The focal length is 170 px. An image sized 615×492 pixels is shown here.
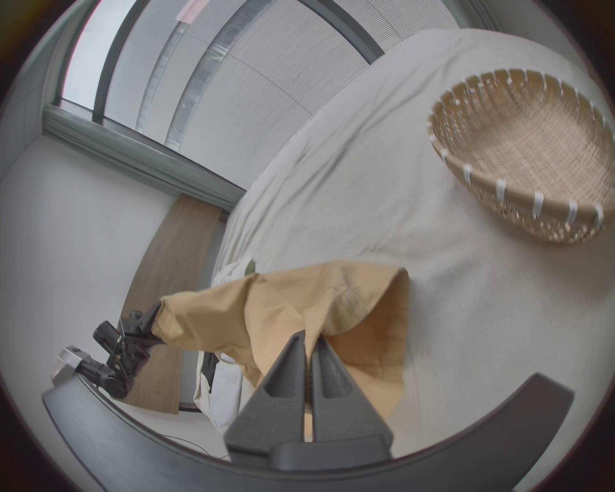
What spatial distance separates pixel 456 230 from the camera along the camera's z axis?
0.494 ft

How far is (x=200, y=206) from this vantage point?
122.8 cm

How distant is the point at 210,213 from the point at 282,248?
1146 mm

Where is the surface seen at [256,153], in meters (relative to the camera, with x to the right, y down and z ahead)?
(-0.379, -0.693, 1.115)

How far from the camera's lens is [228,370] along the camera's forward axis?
395 mm

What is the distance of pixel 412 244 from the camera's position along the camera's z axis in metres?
0.191

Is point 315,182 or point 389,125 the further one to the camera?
point 315,182

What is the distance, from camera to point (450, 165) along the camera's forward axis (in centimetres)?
11.4

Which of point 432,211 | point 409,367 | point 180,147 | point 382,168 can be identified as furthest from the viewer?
point 180,147

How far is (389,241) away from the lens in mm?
221

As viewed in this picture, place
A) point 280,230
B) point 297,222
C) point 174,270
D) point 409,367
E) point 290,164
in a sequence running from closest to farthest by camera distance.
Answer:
point 409,367
point 297,222
point 280,230
point 290,164
point 174,270

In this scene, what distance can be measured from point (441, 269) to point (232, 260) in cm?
81.8

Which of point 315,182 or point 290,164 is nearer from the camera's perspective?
point 315,182

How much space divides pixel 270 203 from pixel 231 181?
864 millimetres

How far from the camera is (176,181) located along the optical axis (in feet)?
3.391

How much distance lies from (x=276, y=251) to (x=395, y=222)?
0.327 m

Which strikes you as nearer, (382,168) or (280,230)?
(382,168)

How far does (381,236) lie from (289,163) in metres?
0.630

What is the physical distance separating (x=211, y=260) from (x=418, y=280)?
4.272 feet

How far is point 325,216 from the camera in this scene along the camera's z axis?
35.7 centimetres

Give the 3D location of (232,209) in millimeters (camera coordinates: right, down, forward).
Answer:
(-668, -328, 1385)

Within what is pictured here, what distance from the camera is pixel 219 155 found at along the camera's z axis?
1088 millimetres

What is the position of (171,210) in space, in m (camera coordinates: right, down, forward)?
(-1.035, -0.278, 1.039)
